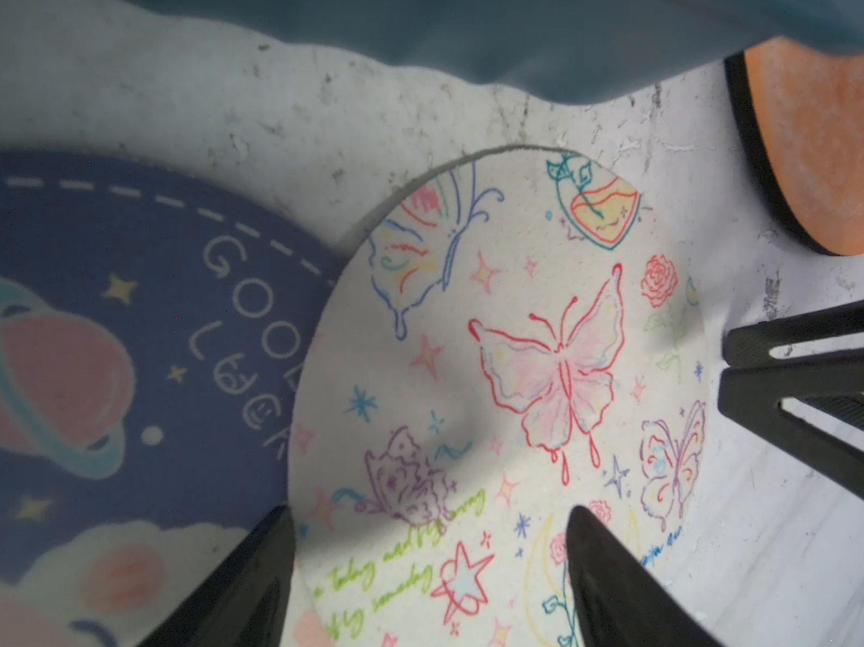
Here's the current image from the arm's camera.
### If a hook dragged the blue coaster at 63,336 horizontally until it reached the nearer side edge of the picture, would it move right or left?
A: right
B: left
B: left

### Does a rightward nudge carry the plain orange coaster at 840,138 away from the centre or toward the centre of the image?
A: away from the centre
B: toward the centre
A: away from the centre

